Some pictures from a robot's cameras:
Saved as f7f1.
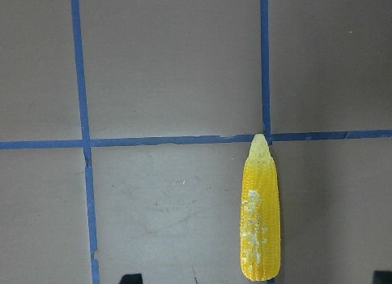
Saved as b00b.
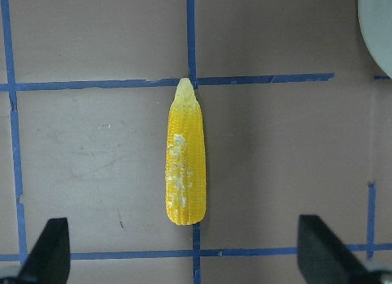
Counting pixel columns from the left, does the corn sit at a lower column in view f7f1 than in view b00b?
no
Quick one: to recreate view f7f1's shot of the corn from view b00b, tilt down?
no
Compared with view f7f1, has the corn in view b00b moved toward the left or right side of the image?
left
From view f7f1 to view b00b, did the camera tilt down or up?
down
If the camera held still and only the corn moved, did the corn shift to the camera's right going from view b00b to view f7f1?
yes
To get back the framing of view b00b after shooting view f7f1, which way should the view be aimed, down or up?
down
